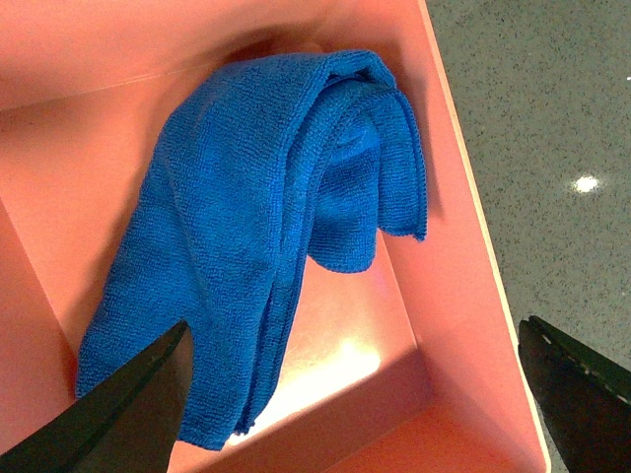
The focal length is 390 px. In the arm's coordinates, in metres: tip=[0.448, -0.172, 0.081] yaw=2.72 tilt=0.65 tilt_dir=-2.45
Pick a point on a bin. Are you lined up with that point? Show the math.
Bin: pixel (462, 297)
Where the gripper would land if lowered vertically: (261, 293)
Offset right in the picture ~ 0.117 m
Offset up in the picture ~ -0.002 m
Picture right, in the arm's axes = (cos(yaw), sin(yaw)) = (cos(2.72), sin(2.72)) = (-0.912, 0.409)
Picture up, in the arm's axes = (-sin(yaw), cos(yaw)) = (-0.409, -0.912)
Move = offset right * picture right + offset up * picture up = 0.117 * (-0.912, 0.409) + (-0.002) * (-0.409, -0.912) = (-0.106, 0.050) m
New position = tip + move = (0.448, -0.172) + (-0.106, 0.050) = (0.342, -0.122) m
Distance to move = sqrt((-0.106)**2 + 0.050**2) = 0.117 m
Lined up (within 0.02 m)? 0.117 >= 0.02, so no
